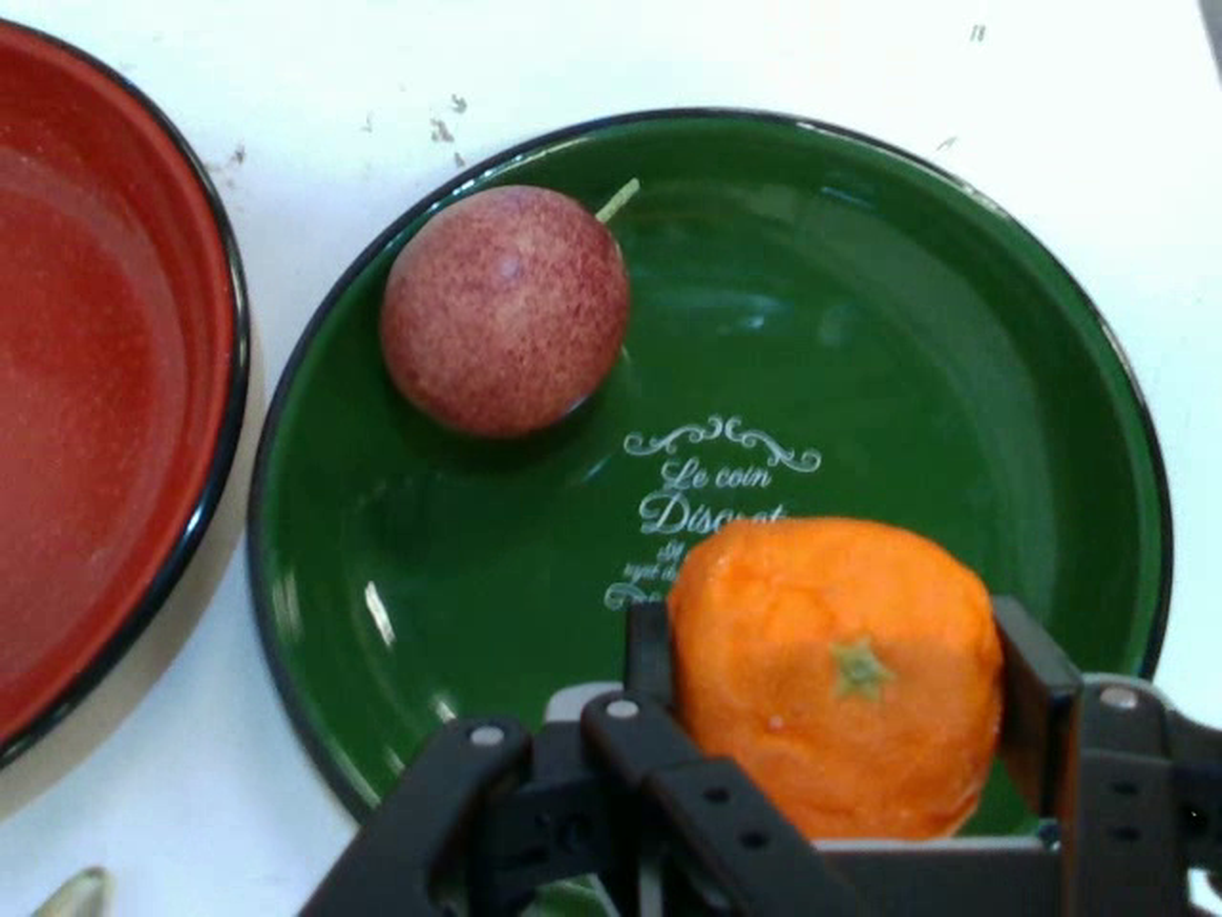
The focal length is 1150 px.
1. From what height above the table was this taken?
It's 11.9 inches up.
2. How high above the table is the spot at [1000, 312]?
It's 0.7 inches up.
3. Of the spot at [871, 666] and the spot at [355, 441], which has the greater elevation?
It's the spot at [871, 666].
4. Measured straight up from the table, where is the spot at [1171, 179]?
Its height is 0.0 inches.
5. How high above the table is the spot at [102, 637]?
It's 1.5 inches up.
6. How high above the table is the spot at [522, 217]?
Its height is 2.3 inches.
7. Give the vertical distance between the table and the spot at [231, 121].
It's 0.0 inches up.
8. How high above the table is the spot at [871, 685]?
Its height is 5.8 inches.
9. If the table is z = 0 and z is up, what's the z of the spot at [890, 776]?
It's 5.8 inches up.
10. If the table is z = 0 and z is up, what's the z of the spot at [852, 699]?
It's 5.8 inches up.
